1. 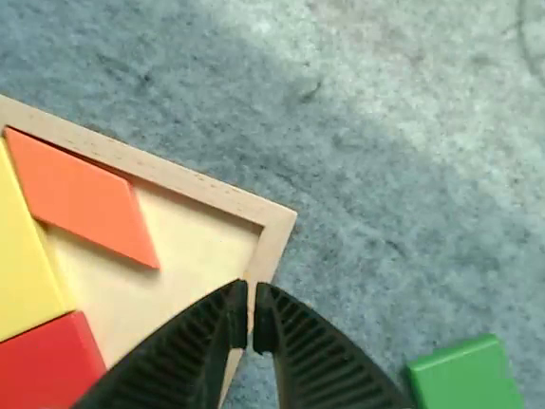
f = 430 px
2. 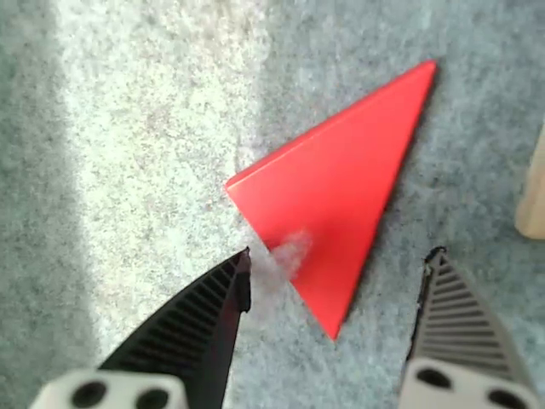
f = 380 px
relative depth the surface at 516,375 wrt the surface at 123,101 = -0.051 meters
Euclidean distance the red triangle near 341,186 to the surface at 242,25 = 0.055 meters
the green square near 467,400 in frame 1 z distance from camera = 0.152 meters
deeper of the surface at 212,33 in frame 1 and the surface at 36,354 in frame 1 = the surface at 212,33 in frame 1
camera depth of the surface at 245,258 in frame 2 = 0.123 meters
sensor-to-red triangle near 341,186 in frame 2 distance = 0.118 meters
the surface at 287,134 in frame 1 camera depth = 0.170 meters
